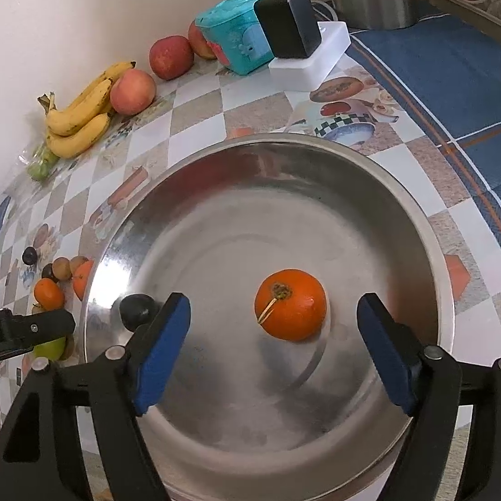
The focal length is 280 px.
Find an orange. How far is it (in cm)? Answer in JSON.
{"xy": [291, 298], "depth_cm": 12.6}
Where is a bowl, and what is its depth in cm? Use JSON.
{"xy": [259, 417], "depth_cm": 13.0}
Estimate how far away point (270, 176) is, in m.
0.194
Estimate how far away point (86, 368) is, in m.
0.064
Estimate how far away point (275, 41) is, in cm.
22.1
